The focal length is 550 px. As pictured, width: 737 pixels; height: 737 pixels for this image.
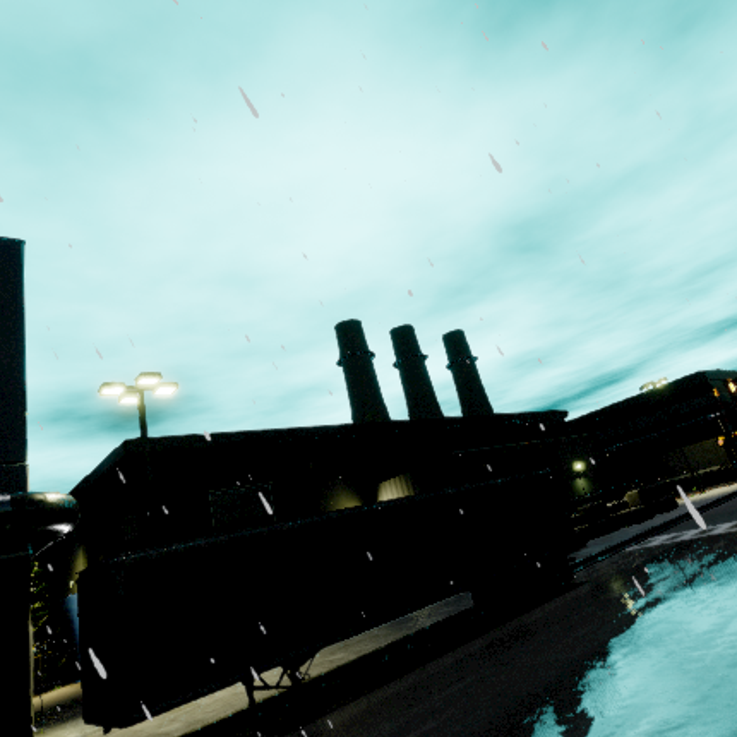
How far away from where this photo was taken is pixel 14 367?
17.2 meters

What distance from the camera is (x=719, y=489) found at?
4494 centimetres

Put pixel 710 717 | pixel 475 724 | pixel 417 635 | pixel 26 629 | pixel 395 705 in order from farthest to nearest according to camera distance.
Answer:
pixel 417 635 > pixel 26 629 > pixel 395 705 > pixel 475 724 > pixel 710 717

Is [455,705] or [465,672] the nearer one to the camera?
[455,705]

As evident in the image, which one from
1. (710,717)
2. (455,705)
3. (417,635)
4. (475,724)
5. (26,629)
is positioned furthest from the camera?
(417,635)

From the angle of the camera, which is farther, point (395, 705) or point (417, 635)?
point (417, 635)

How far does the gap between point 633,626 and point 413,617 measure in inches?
406

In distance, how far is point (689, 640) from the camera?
9.94 metres

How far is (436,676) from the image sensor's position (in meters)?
12.7

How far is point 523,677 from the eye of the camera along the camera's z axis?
34.9ft

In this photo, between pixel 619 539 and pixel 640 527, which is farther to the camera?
pixel 640 527

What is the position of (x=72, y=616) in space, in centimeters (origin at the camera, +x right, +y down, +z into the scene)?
(-1926, 1616, 3820)

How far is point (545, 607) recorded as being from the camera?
16941mm

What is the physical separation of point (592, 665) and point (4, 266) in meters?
19.7

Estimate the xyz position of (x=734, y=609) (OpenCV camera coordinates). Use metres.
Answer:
(7.43, 4.85, 11.01)

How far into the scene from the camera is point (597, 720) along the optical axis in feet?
25.4

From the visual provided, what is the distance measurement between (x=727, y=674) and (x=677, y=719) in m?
1.55

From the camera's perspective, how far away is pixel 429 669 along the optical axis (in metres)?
13.5

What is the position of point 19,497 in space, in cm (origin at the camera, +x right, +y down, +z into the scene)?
(-904, 333, 1506)

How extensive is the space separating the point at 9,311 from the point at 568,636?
60.3 feet

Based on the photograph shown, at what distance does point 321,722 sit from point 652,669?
6.56 m

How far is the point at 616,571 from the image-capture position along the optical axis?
782 inches

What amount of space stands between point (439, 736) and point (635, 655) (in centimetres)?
389
